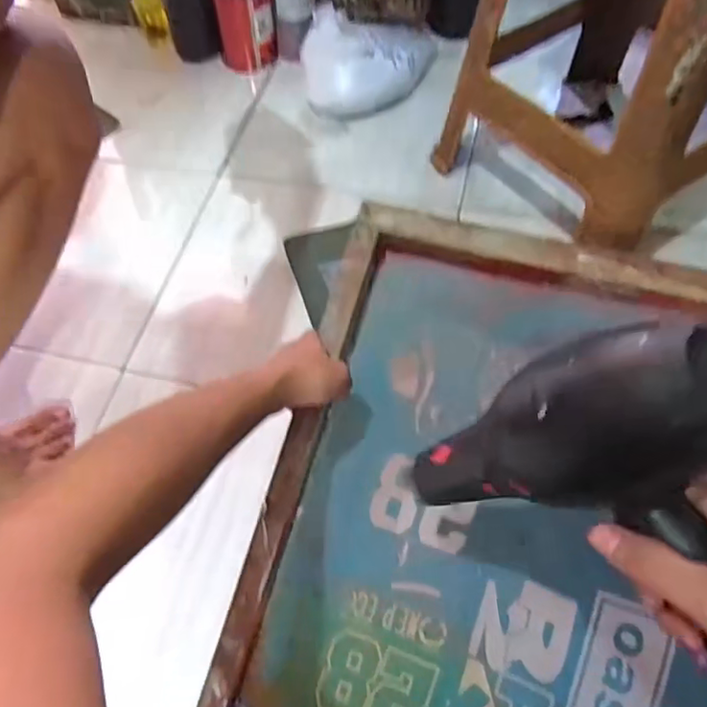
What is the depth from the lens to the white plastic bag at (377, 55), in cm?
106.7
